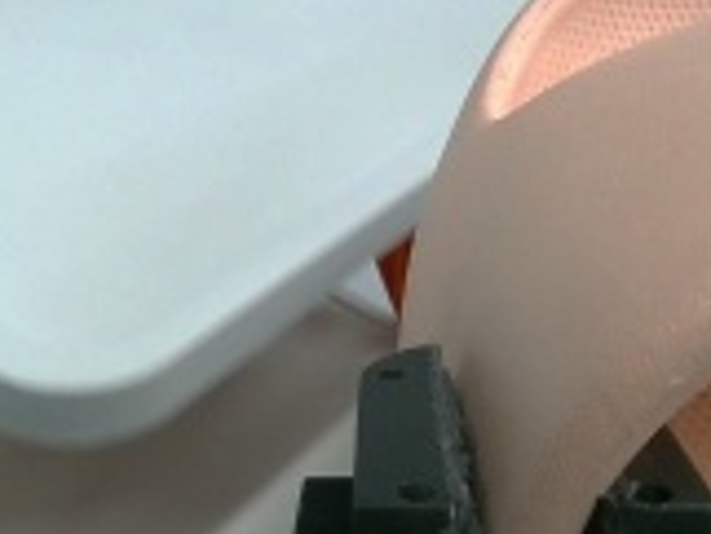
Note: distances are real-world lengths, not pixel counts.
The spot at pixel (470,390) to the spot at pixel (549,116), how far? distance from the spot at pixel (470,390) to the spot at pixel (549,116) is roughly 1.2in
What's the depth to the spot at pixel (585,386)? In camera coordinates, the spot at pixel (585,386) has a depth of 3.0in.
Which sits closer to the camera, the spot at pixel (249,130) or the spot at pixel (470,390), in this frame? In the depth comparison of the spot at pixel (249,130) and the spot at pixel (470,390), the closer one is the spot at pixel (470,390).
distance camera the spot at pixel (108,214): Measured from the camera, the spot at pixel (108,214) is 7.5in away.
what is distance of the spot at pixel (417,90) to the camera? Measured from the camera, the spot at pixel (417,90) is 9.7in away.
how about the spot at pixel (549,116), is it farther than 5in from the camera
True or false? False.
